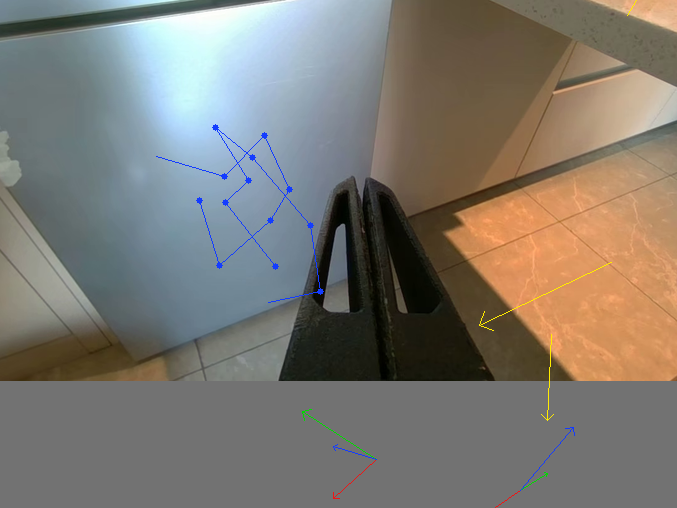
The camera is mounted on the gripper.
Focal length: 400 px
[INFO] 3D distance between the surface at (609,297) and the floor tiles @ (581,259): 5 in
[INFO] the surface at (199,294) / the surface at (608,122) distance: 54 in
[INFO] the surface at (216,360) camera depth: 37 in
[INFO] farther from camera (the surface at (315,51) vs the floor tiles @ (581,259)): the floor tiles @ (581,259)
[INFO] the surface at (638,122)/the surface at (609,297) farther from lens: the surface at (638,122)
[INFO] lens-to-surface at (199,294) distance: 34 in
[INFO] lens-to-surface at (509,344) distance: 39 in
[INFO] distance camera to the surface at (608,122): 52 in
